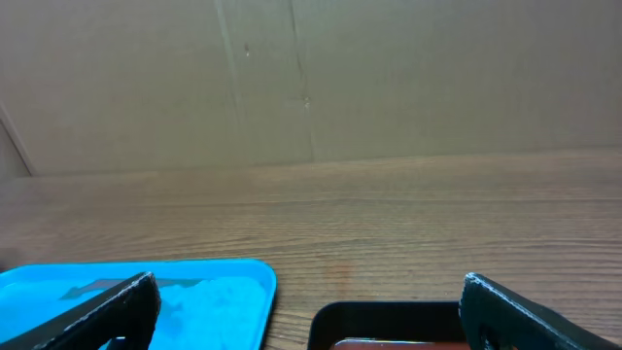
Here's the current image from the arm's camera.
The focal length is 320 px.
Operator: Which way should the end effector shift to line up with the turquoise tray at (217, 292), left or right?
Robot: Confirmed: left.
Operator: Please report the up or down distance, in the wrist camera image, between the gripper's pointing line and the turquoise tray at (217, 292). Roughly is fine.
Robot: Go 20 cm down.
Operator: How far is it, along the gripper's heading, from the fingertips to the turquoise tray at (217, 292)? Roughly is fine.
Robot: 20 cm more.
